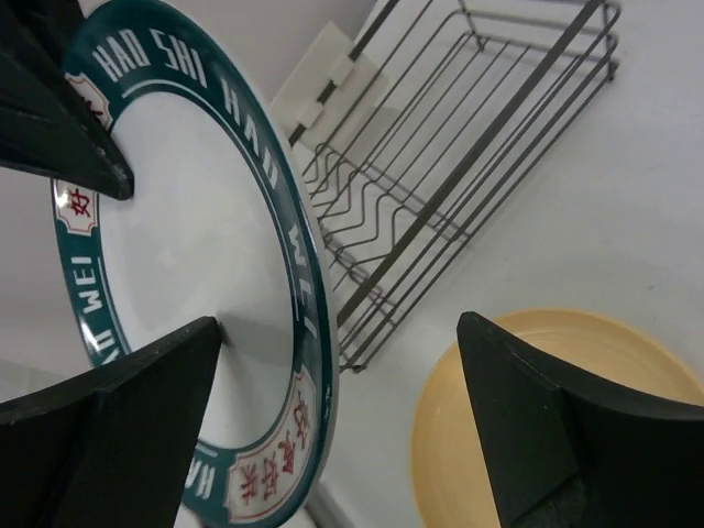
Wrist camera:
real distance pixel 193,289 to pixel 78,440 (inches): 3.4
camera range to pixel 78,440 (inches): 2.9
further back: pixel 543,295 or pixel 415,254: pixel 415,254
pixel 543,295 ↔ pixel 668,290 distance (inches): 3.3
